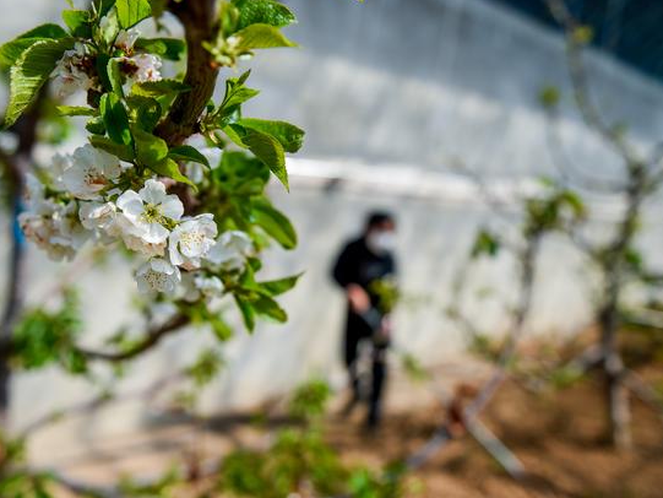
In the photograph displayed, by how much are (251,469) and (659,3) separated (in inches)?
208

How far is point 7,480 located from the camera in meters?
1.67

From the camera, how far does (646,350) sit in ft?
17.6

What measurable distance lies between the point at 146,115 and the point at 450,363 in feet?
16.4

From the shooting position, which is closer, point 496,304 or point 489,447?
point 489,447

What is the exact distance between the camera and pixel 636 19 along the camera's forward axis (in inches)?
201

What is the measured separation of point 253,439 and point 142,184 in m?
3.30

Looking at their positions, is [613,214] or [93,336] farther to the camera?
[613,214]

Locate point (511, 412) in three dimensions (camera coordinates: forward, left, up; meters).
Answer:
(4.21, -1.32, -1.20)

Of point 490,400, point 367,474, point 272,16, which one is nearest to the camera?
point 272,16

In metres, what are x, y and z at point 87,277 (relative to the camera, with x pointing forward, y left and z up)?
(3.00, 1.32, -0.16)

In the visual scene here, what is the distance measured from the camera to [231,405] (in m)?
3.91

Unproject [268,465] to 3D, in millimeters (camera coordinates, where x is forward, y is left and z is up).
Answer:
(2534, 283, -975)

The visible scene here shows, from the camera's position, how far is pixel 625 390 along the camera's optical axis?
183 inches

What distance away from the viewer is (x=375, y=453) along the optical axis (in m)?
3.65

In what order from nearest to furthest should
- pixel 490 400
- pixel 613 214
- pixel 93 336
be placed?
1. pixel 93 336
2. pixel 490 400
3. pixel 613 214

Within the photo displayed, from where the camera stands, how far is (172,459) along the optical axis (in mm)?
3333

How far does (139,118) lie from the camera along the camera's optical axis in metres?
0.62

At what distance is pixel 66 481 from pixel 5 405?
0.39 metres

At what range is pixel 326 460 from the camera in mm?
2050

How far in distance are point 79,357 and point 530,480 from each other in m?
2.89

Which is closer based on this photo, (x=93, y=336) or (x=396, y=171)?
(x=93, y=336)

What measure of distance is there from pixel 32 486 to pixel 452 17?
12.5 feet
